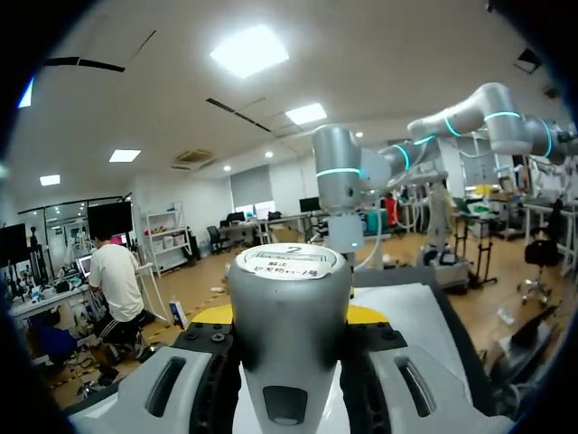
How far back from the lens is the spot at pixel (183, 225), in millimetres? 4614 mm
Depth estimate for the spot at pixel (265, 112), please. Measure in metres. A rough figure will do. 2.69 m
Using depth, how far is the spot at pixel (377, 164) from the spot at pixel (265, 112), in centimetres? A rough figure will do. 289 cm
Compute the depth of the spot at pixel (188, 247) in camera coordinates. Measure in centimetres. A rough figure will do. 448 cm
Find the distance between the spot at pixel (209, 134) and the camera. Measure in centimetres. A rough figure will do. 296 cm
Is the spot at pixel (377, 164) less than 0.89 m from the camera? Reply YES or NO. YES
